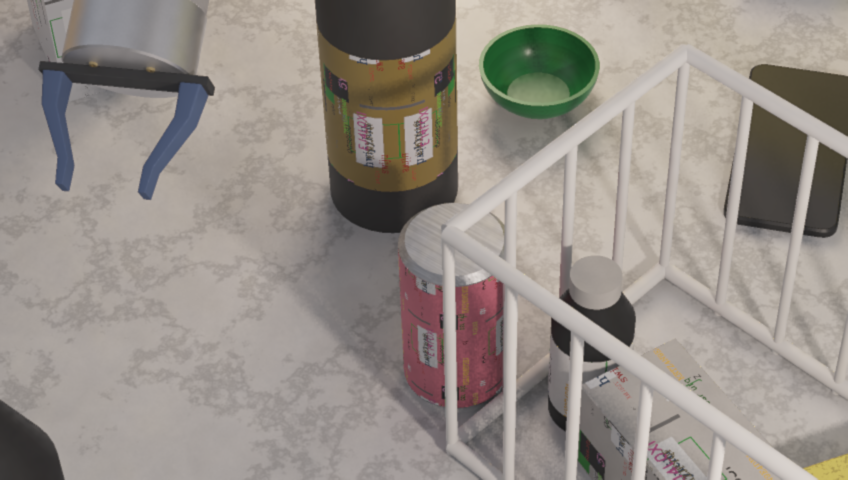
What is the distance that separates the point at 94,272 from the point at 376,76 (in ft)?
0.789

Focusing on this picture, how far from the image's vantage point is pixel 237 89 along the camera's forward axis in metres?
1.407

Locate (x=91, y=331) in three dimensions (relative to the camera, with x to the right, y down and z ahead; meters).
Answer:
(-0.214, 0.059, 1.255)

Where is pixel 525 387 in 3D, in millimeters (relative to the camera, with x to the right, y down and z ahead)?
(63, 91, 1203)

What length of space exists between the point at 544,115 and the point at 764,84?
16.4cm

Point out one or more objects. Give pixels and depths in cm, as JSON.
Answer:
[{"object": "phone", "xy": [787, 150], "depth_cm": 134.1}]

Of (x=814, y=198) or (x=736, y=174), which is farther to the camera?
(x=814, y=198)

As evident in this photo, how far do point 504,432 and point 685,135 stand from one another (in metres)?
0.340

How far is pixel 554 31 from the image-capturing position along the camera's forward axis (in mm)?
1398

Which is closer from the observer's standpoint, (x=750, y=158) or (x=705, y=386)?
(x=705, y=386)

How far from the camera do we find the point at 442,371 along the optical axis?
46.27 inches

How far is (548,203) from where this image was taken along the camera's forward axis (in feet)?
4.340

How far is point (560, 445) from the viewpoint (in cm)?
118.4

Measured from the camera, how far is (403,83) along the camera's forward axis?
3.968ft

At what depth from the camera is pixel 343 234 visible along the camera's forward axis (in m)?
1.308

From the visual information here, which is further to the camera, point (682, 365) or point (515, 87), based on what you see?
point (515, 87)

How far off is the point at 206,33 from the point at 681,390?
0.614 metres

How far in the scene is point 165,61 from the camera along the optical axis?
108.3cm
